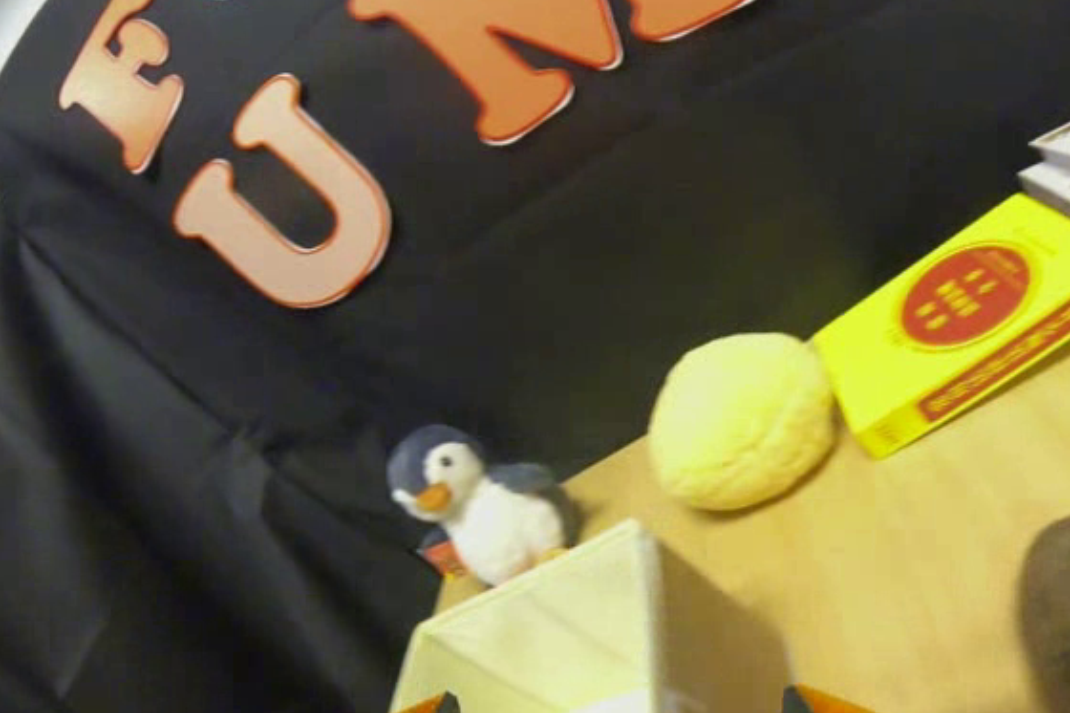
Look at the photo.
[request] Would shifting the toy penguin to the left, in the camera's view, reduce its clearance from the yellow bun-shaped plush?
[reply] No
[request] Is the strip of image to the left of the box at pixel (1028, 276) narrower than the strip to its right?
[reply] No
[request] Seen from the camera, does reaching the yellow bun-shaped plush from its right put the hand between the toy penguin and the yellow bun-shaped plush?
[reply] No
